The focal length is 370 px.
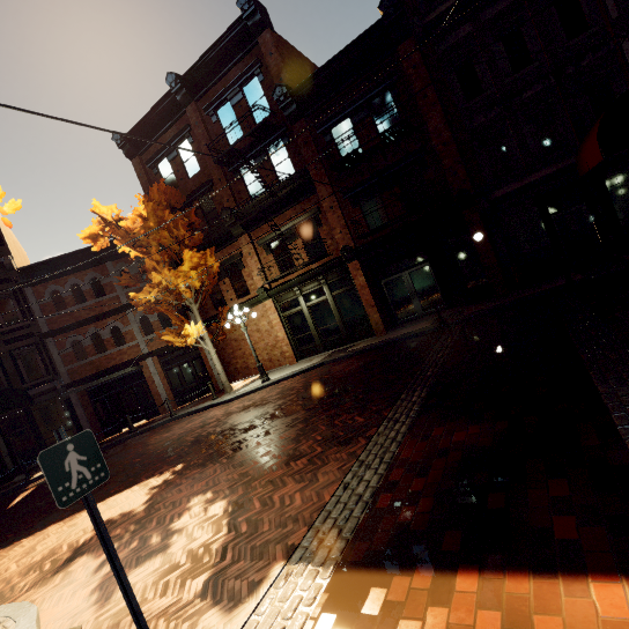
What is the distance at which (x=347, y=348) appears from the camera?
1664 centimetres

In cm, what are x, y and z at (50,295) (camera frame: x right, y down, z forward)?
(-1378, -99, 1923)

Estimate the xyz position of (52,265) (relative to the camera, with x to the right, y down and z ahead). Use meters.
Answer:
(-13.71, -2.57, 19.34)

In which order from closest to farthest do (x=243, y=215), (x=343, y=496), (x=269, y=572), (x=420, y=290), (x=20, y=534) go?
(x=269, y=572)
(x=343, y=496)
(x=20, y=534)
(x=420, y=290)
(x=243, y=215)

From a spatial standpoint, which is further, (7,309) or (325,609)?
(7,309)

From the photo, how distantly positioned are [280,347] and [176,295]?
5.80 meters

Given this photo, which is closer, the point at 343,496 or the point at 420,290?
the point at 343,496

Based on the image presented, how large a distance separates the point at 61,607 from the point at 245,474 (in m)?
2.94

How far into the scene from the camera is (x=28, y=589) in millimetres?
5550

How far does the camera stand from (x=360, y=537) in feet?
12.2

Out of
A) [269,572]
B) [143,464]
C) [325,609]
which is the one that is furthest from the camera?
[143,464]

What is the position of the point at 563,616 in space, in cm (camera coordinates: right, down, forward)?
(152, 185, 223)

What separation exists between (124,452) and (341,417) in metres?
10.5

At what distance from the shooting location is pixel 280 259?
1662 cm

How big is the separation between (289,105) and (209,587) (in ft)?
55.3

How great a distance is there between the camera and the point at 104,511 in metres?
7.82

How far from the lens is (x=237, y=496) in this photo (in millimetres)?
5833

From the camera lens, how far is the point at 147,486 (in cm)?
841

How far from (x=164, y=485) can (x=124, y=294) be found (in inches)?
577

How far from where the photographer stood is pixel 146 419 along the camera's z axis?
19.9 meters

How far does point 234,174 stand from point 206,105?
347cm

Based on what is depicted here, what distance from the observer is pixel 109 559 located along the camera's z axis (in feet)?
8.05

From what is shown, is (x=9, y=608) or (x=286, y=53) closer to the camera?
(x=9, y=608)
